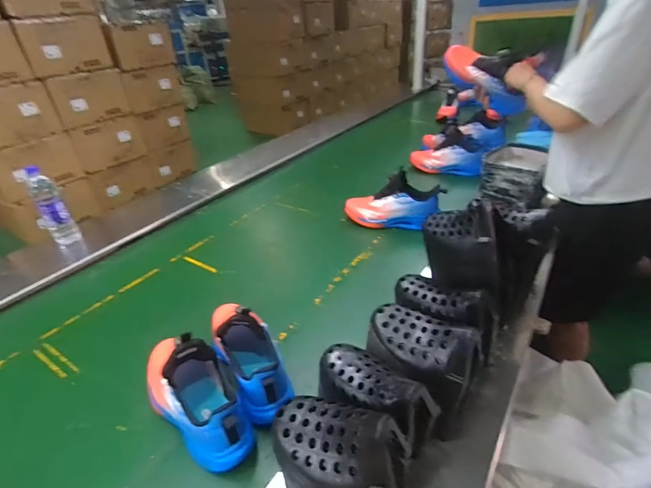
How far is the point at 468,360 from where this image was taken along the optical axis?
0.471 metres

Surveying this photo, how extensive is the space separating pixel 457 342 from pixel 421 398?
0.102 m

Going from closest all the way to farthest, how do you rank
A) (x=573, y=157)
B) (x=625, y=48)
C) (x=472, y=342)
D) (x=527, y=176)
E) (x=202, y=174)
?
(x=472, y=342) < (x=625, y=48) < (x=573, y=157) < (x=527, y=176) < (x=202, y=174)

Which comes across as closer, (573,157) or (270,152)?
(573,157)

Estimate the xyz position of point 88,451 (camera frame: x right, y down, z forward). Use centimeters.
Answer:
(-36.2, 31.7, 56.1)

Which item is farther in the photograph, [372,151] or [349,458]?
[372,151]

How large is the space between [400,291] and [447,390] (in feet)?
0.553

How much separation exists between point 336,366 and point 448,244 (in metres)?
0.275

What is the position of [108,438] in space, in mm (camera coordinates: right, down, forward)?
(-340, 305, 576)

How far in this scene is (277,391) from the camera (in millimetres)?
568

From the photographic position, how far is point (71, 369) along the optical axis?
0.712 metres

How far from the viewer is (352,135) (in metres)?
1.976

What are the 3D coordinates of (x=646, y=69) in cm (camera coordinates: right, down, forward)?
(76.5, -41.5, 87.6)

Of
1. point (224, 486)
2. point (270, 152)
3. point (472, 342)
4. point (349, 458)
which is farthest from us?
point (270, 152)

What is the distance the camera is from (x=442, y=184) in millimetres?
1434

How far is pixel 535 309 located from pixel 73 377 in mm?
927

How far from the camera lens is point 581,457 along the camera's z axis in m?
0.598

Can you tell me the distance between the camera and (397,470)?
14.32 inches

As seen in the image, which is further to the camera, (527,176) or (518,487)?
(527,176)

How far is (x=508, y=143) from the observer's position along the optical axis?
1215 millimetres

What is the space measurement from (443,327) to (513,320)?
11.40 inches

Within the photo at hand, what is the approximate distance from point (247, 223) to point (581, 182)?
0.944 meters

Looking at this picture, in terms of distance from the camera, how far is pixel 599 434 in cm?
69.8
